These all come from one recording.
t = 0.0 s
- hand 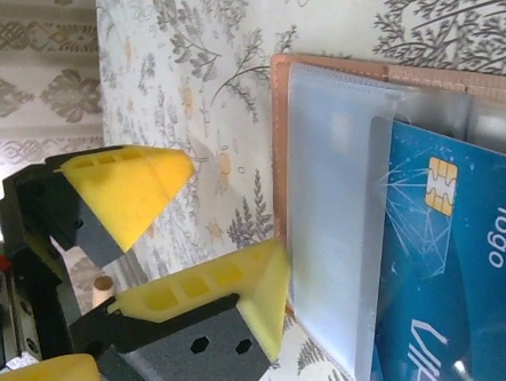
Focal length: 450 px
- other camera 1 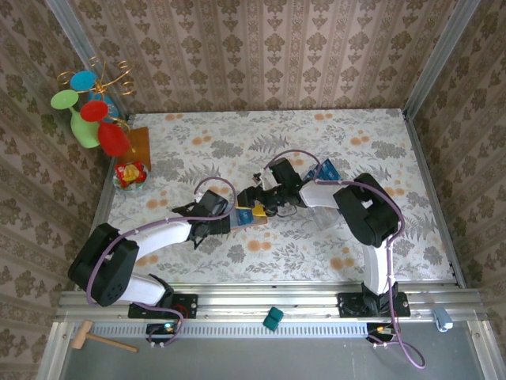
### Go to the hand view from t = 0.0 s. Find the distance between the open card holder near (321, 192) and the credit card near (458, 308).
around 0.057 m

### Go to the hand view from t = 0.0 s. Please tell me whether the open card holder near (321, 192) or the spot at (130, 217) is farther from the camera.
the spot at (130, 217)

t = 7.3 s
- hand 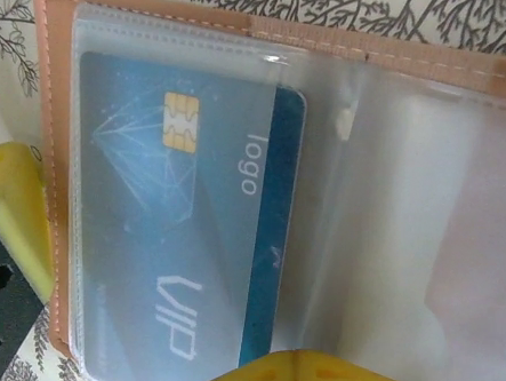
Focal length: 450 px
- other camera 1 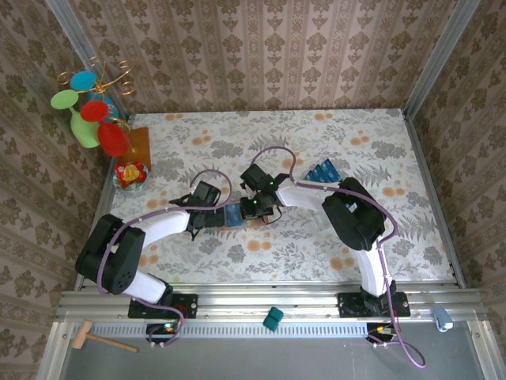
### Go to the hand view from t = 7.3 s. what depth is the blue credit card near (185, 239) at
around 0.097 m

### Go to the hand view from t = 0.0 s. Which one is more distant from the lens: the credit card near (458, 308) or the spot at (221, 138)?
the spot at (221, 138)

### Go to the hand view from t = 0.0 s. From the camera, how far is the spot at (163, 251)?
around 0.368 m

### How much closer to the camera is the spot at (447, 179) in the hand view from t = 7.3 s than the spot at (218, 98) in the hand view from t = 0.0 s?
0.155 m

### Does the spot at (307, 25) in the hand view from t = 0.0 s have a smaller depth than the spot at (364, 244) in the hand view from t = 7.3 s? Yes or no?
no

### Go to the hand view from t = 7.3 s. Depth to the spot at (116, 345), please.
around 0.116 m

